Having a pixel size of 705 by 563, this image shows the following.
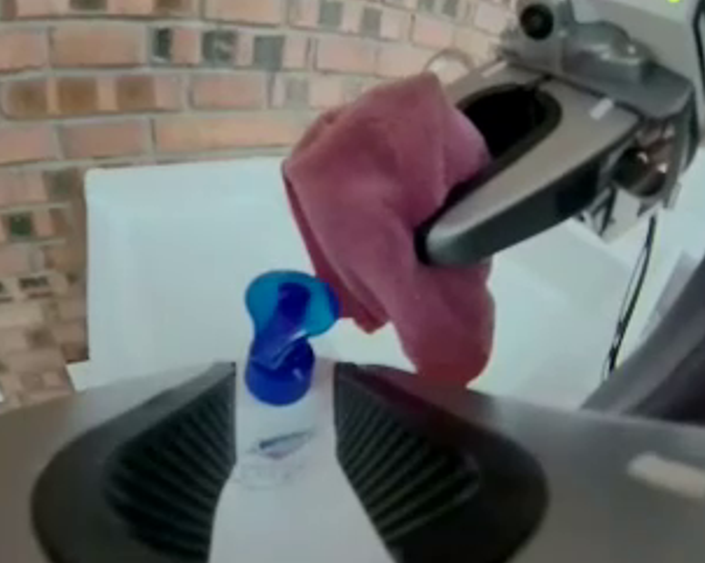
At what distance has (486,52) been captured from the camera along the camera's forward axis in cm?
68.8

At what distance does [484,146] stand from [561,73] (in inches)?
2.30

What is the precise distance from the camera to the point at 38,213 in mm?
358

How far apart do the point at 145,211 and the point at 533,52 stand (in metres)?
0.440

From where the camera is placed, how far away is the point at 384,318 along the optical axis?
6.29 inches

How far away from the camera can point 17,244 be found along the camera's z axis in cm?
36.4

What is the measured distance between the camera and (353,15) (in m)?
0.452

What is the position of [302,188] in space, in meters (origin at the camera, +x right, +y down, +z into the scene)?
(-0.018, -0.034, 0.125)

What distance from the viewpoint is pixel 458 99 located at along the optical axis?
16.4 cm

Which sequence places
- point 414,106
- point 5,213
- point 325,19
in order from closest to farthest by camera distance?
1. point 414,106
2. point 5,213
3. point 325,19

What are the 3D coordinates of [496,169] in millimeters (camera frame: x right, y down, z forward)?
(58, -42, 134)

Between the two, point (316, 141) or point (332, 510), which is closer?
point (316, 141)

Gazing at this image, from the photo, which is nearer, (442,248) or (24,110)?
(442,248)

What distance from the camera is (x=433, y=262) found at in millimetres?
142

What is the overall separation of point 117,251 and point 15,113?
8.87 inches

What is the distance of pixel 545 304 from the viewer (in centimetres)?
46.5

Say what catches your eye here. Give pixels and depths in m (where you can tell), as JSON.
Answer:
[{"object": "blue pump", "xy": [285, 311]}, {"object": "soap dispenser", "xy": [278, 489], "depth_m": 0.217}]

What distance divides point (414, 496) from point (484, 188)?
0.341 ft
